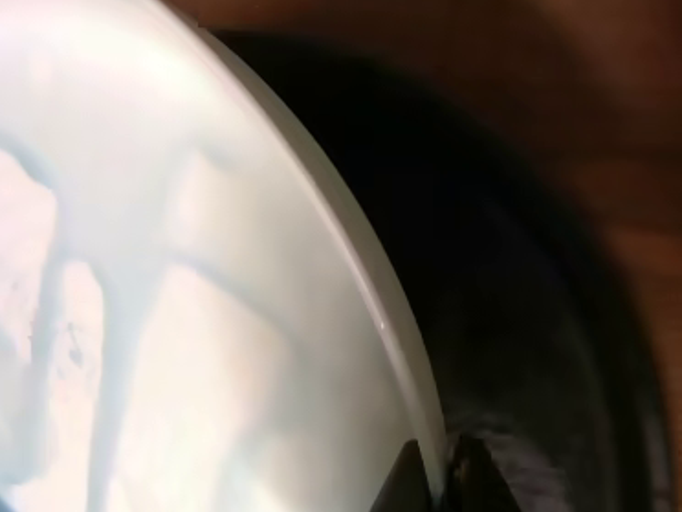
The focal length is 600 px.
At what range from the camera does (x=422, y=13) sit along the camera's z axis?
0.257 m

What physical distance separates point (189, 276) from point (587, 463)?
0.180 m

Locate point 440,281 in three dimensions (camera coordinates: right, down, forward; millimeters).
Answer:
(41, 10, 238)

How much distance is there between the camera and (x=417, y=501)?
0.071 m

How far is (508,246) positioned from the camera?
0.227 metres

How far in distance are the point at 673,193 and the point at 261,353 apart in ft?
0.636

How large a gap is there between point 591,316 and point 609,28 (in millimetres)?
122

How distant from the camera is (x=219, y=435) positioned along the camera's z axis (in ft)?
0.383

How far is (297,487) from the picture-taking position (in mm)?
113

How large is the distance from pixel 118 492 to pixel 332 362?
0.065m

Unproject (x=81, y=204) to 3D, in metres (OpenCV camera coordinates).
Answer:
(-0.044, -0.009, 0.110)

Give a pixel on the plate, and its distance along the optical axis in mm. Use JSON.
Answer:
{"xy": [123, 309], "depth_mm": 115}

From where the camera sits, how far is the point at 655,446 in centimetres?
20.8

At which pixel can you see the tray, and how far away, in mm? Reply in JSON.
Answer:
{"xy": [580, 362], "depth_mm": 219}

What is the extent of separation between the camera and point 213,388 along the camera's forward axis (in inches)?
4.45

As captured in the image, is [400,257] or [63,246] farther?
[400,257]

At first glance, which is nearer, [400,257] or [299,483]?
[299,483]

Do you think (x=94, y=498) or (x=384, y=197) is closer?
(x=94, y=498)

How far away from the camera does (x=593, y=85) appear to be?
23.6cm
